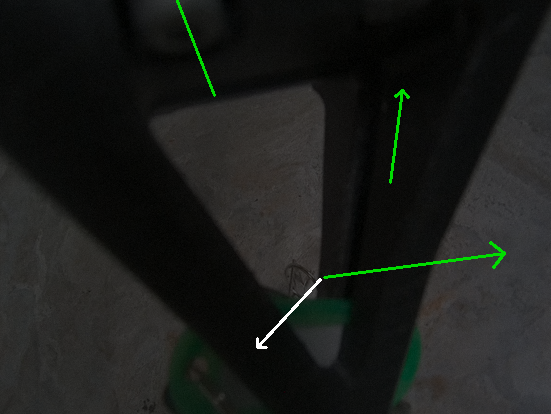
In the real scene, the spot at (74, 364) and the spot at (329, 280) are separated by 11 inches, point to point.
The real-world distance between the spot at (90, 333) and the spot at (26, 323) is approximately 3 inches.
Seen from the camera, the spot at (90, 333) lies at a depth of 11 inches.
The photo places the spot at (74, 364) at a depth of 10 inches.
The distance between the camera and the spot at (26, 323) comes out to 12 inches.
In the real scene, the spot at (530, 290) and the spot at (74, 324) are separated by 14 inches, point to point.
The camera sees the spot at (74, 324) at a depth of 11 inches.
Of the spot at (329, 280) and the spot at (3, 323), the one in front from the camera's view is the spot at (329, 280).
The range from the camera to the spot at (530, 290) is 7 inches.
